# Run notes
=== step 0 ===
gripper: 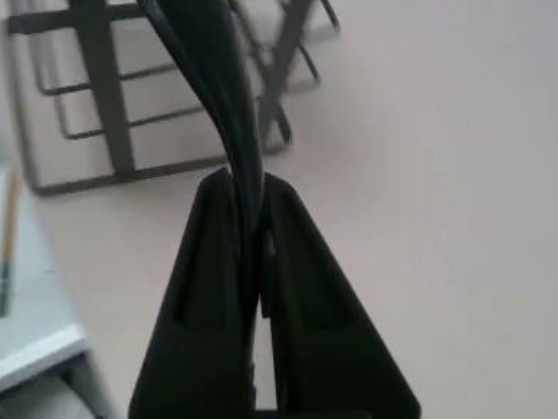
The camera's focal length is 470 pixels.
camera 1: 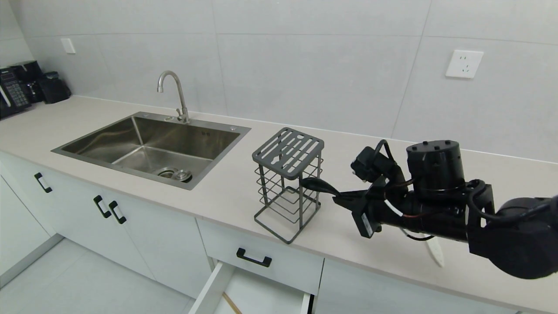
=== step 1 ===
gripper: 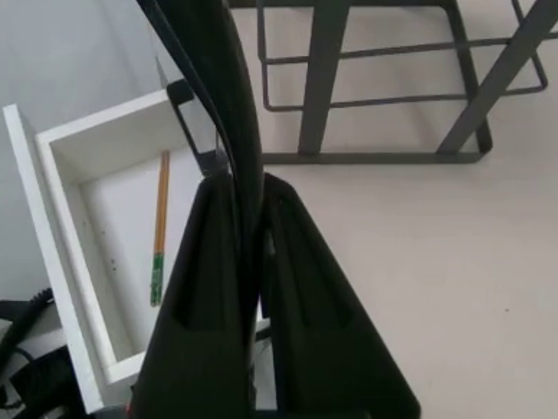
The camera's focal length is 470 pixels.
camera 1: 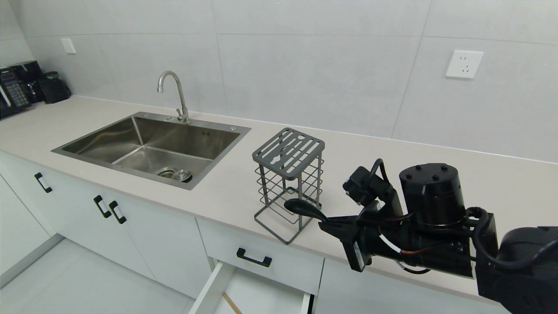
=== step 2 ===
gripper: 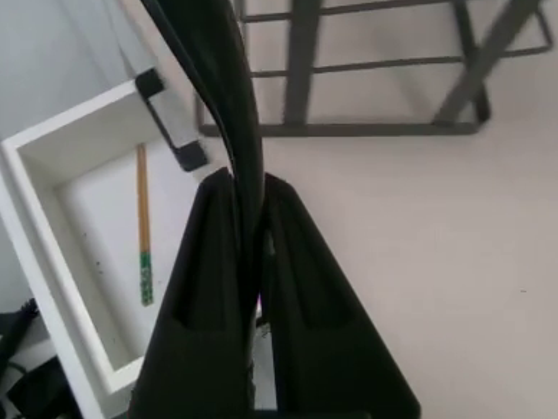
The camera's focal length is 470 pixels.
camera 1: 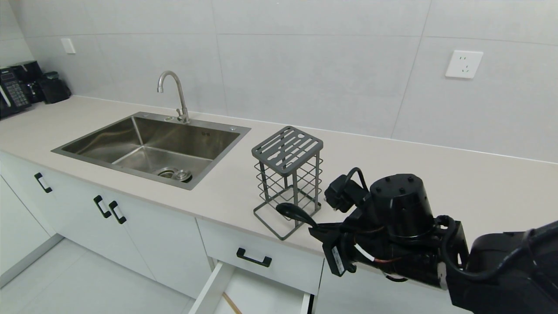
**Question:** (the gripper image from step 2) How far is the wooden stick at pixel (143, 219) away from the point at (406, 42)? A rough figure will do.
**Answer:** The wooden stick at pixel (143, 219) and the point at (406, 42) sit about 48 centimetres from each other.

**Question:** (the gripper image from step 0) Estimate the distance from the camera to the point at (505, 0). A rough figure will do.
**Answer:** The depth of the point at (505, 0) is 41 centimetres.

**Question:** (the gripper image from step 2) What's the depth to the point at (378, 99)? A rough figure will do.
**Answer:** Relative to the camera, the point at (378, 99) sits at a depth of 26 centimetres.

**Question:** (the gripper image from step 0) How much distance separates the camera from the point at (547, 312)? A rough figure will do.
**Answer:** The point at (547, 312) appears at a camera distance of 31 centimetres.

